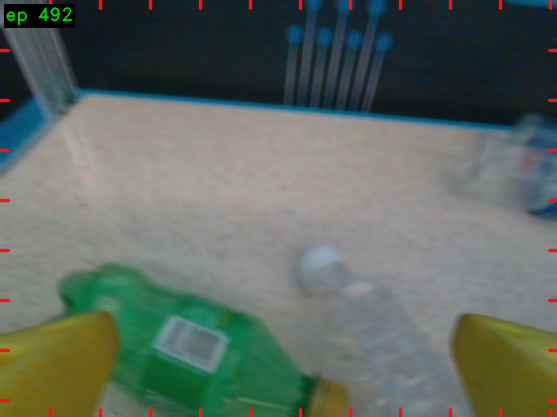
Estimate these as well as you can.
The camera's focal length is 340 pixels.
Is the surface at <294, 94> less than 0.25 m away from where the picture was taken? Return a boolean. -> False
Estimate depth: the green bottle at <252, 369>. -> Approx. 0.161 m.
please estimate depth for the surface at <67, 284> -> Approx. 0.181 m.
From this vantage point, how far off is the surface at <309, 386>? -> Approx. 0.165 m.
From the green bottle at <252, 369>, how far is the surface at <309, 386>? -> Approx. 0.030 m.
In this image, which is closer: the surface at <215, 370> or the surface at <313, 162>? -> The surface at <215, 370>.
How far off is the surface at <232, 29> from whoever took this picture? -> Approx. 0.414 m.
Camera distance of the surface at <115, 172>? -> Approx. 0.334 m.
